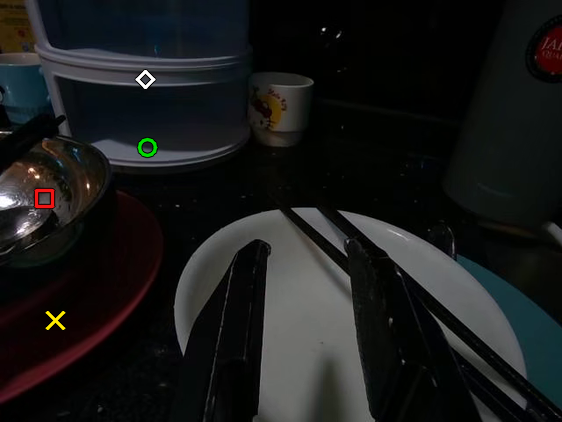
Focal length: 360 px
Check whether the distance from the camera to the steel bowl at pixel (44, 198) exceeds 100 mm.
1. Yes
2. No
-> 1.
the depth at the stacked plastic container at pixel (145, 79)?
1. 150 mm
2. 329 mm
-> 2.
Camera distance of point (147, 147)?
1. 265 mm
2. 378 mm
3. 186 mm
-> 2.
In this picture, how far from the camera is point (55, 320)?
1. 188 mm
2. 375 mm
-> 1.
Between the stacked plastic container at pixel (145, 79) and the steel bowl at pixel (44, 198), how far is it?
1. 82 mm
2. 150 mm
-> 2.
